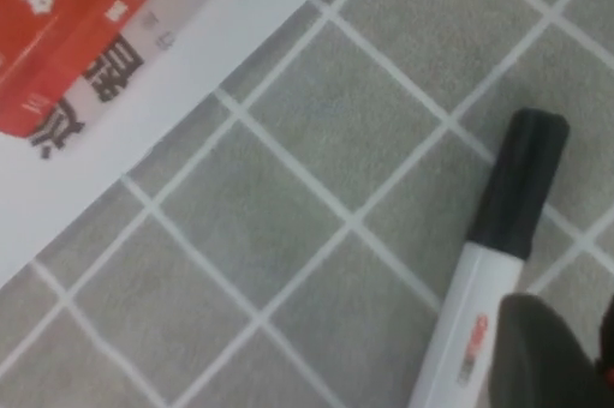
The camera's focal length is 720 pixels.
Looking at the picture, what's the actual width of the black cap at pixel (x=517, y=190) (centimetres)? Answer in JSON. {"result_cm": 1.5}
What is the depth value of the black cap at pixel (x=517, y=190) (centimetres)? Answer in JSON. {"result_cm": 18.7}
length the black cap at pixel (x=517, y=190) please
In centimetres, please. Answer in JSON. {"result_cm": 3.8}
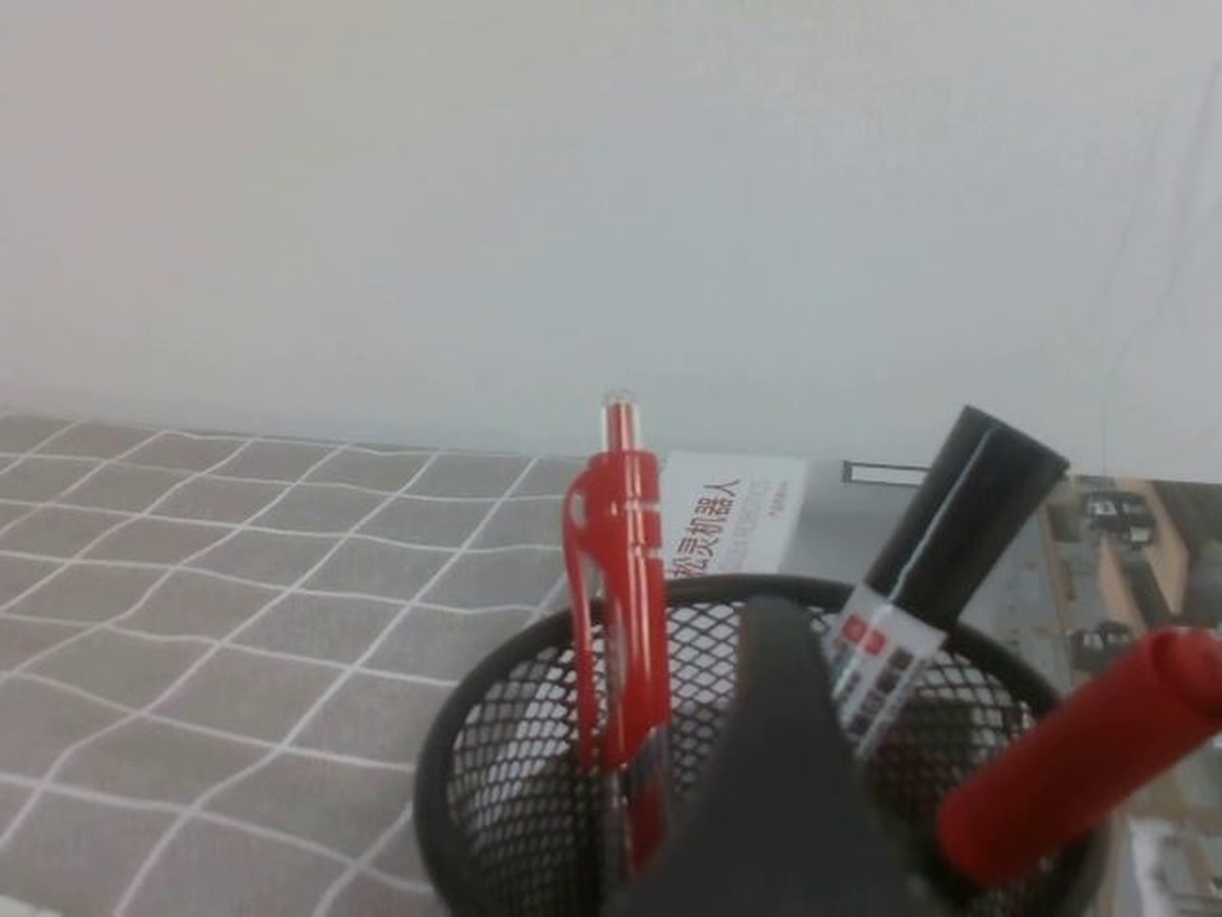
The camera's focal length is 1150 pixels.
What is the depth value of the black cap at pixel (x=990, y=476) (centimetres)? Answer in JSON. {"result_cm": 16.8}
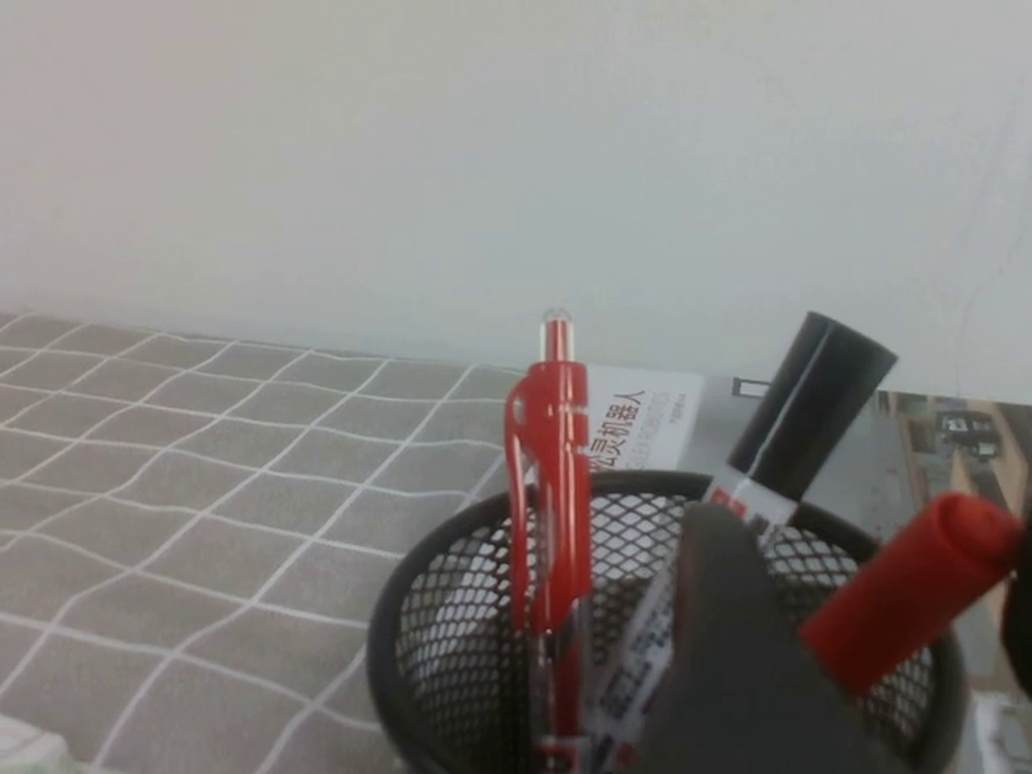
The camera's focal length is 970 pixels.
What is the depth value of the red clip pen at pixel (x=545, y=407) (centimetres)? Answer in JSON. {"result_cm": 18.7}
